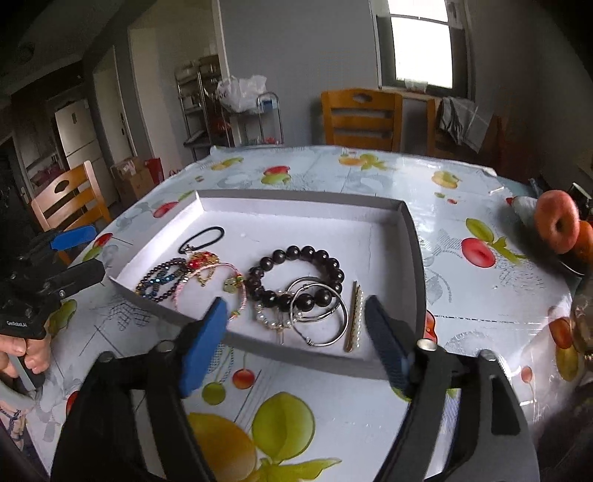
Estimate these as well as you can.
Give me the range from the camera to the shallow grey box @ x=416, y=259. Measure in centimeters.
17.7cm.
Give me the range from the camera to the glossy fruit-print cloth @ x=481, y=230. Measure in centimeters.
23.8cm.
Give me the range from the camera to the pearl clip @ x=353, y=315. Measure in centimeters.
17.5cm.
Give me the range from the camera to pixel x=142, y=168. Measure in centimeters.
168.7cm.
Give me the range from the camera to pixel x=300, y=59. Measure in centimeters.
97.2cm.
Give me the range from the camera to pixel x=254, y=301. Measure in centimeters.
19.8cm.
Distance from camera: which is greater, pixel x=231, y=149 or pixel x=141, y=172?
Pixel x=141, y=172.
